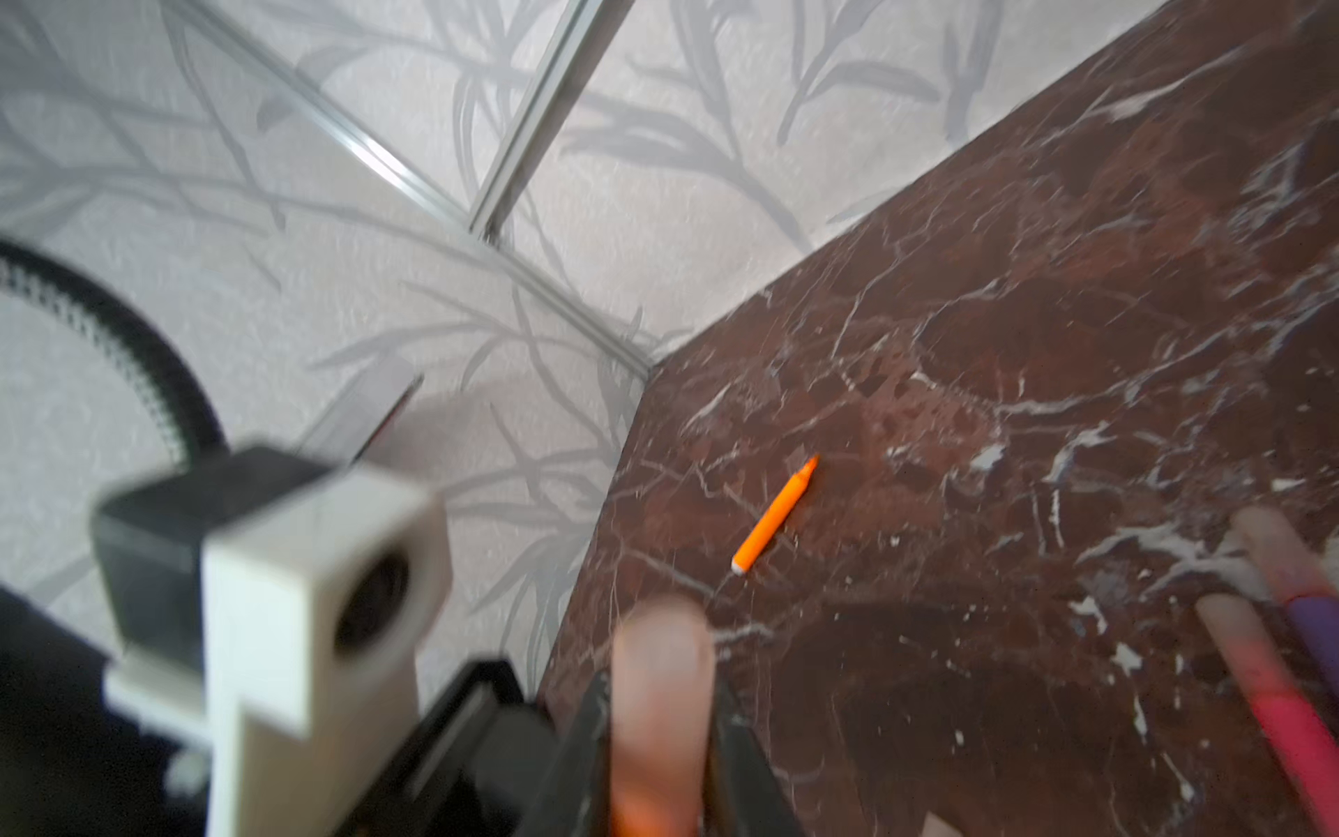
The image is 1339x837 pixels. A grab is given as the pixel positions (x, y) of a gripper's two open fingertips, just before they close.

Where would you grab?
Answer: [[755, 520], [784, 552]]

